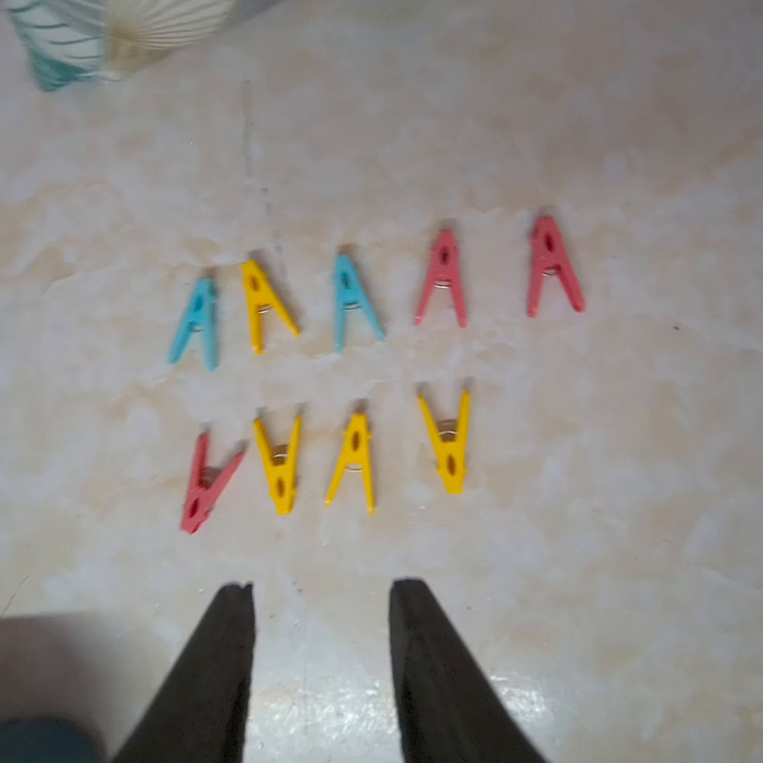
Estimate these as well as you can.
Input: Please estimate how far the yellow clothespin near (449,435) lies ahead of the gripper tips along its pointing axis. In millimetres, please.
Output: 173 millimetres
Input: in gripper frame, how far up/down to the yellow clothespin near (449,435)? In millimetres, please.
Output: down by 81 millimetres
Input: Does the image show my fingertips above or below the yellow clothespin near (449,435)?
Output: below
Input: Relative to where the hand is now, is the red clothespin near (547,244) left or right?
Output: right
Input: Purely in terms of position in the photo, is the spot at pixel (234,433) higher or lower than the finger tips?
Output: higher
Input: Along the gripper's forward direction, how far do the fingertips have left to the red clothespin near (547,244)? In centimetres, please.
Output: 22.0 centimetres
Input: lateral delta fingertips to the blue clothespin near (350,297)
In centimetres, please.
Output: right by 2.1 centimetres
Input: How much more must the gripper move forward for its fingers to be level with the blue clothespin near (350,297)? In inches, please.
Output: 8.4 inches
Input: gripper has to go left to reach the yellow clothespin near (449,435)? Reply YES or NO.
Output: NO
